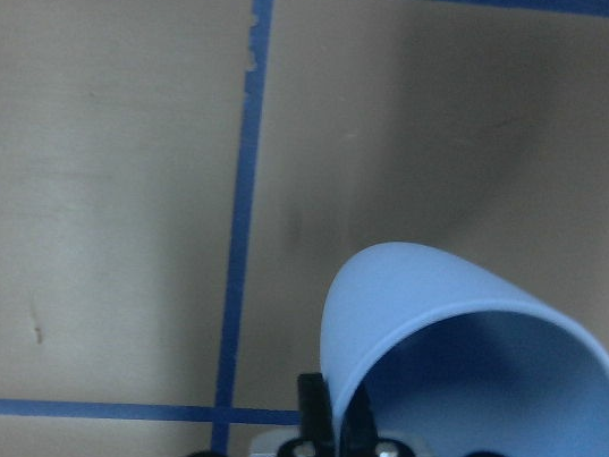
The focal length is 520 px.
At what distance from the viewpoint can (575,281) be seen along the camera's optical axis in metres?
0.304

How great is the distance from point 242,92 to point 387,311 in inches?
5.93

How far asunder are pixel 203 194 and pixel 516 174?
0.169 m

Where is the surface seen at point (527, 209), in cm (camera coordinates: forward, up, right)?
(29.2, 1.1, 12.3)

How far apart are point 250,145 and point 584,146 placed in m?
0.180

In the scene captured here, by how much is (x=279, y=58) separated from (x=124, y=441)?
0.768ft

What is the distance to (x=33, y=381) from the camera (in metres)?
0.292

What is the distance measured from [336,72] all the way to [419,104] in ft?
0.153

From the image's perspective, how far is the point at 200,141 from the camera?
0.268 metres

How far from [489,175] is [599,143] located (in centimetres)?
6.2

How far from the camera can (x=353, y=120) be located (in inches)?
10.73

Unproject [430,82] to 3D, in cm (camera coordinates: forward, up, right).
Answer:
(27.1, 7.6, 6.5)

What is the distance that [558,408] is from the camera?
17.6 centimetres

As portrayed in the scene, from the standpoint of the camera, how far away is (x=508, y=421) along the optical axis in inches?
7.43

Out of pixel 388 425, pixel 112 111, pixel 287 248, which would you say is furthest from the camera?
pixel 287 248

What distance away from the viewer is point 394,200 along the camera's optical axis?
0.285 m

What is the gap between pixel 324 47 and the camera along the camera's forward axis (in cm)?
26.2

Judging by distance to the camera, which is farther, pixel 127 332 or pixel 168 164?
pixel 127 332

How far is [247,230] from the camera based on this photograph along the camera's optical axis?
28.3cm

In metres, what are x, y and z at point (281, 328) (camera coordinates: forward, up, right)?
(0.297, -0.056, -0.013)

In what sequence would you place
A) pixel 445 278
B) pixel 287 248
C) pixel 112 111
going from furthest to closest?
pixel 287 248, pixel 112 111, pixel 445 278

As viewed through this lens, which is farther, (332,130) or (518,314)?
(332,130)

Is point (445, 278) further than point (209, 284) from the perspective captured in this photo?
No
